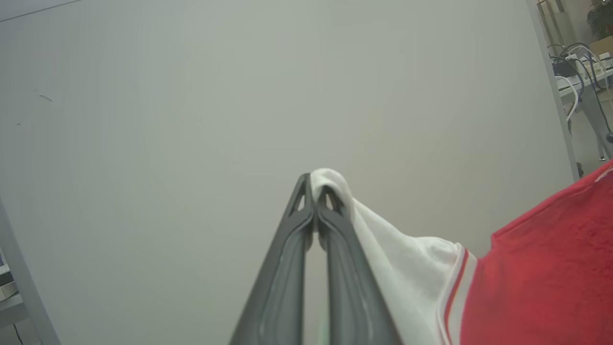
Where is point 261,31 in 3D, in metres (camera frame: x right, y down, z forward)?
(-0.083, -0.249, 0.434)

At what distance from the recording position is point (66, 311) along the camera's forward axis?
1.220 feet

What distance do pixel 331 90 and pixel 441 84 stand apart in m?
0.256

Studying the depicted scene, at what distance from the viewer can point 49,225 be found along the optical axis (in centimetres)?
37.0

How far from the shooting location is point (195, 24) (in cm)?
41.8

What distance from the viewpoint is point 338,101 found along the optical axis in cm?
44.2

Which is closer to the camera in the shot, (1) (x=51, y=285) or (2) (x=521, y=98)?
(1) (x=51, y=285)

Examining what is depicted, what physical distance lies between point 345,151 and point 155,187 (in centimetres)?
35.3

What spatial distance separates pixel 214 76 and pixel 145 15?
17.5 centimetres

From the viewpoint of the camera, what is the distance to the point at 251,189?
0.419 meters

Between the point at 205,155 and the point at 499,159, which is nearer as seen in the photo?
the point at 205,155

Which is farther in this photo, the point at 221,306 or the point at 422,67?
the point at 422,67

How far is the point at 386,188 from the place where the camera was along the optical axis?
47.2cm

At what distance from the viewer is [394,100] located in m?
0.476

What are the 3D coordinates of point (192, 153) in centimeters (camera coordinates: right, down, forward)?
(-19.7, -1.9, 40.6)

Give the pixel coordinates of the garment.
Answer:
[541,277]

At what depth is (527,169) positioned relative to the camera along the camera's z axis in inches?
20.88

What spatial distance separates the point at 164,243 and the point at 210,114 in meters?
0.239
